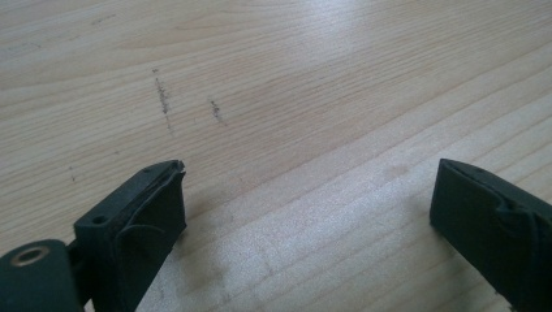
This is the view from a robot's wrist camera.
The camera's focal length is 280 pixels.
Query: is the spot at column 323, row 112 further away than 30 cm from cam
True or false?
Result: false
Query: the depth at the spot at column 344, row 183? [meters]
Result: 0.107 m
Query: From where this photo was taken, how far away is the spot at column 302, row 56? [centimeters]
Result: 13.8 cm
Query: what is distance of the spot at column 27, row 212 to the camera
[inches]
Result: 4.2 in
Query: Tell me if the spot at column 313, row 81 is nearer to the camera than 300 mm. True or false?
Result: true
